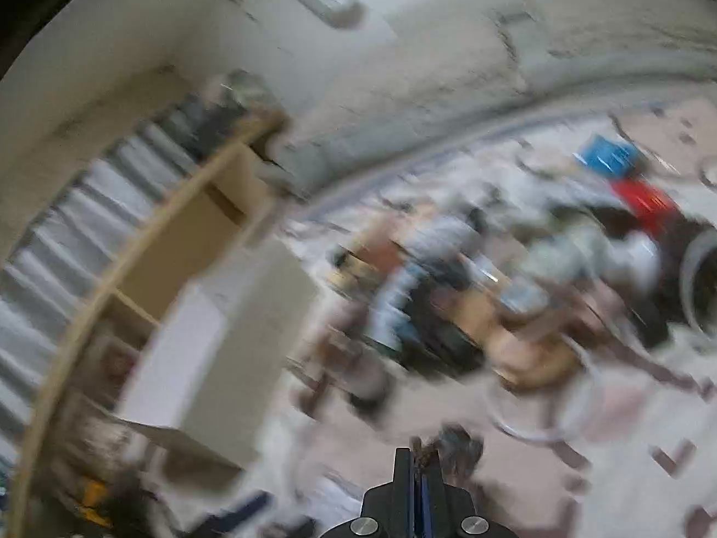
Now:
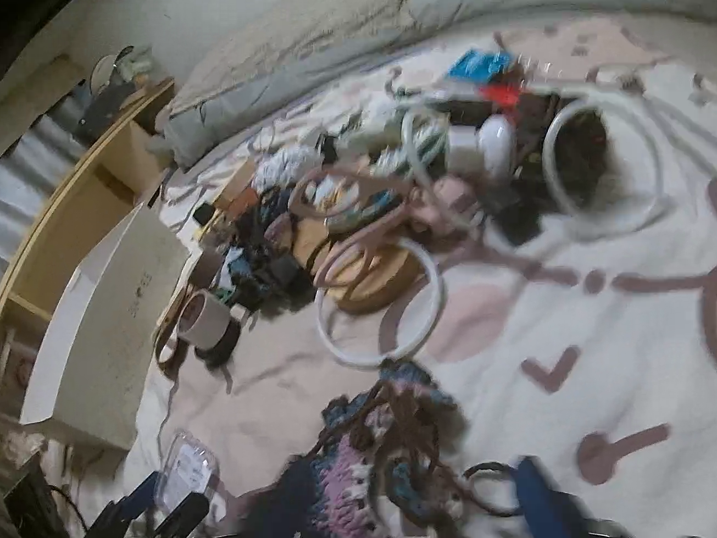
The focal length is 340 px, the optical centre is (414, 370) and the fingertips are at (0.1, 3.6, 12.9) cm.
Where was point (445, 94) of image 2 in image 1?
[590, 194]
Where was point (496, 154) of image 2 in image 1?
[646, 274]
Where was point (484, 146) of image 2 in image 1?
[637, 265]
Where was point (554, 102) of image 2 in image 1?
[689, 229]
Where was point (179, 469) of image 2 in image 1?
[318, 500]
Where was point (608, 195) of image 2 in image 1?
out of view
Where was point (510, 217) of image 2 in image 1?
[650, 329]
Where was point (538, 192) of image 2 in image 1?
[669, 305]
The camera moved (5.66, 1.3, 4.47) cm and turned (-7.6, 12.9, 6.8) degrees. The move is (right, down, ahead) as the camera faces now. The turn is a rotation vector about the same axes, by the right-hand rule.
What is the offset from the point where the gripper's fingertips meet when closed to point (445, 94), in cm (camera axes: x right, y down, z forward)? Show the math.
Match in image 1: (590, 194)
Lens distortion: too large to triangulate
Estimated depth ≈ 19.3 cm
Right of the camera ≈ 2.3 cm
Down from the camera ≈ -21.0 cm
From the fingertips = (right, down, depth) − fingertips = (2.3, -21.0, 19.3) − (0.1, 3.6, 12.9) = (2.2, -24.6, 6.4) cm
Would the fingertips close on that exact spot? no
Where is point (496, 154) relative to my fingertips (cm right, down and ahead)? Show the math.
Match in image 1: (646, 274)
Lens distortion: too large to triangulate
Estimated depth ≈ 15.7 cm
Right of the camera ≈ 4.6 cm
Down from the camera ≈ -12.0 cm
From the fingertips = (right, down, depth) − fingertips = (4.6, -12.0, 15.7) − (0.1, 3.6, 12.9) = (4.5, -15.6, 2.8) cm
Would the fingertips close on that exact spot? no
